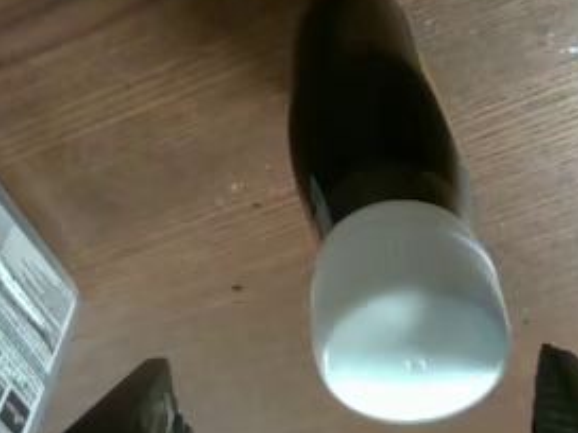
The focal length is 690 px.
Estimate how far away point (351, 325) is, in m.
0.10
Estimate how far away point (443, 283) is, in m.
0.10
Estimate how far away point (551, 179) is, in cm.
21.8
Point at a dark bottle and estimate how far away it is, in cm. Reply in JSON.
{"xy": [406, 302], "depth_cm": 9.5}
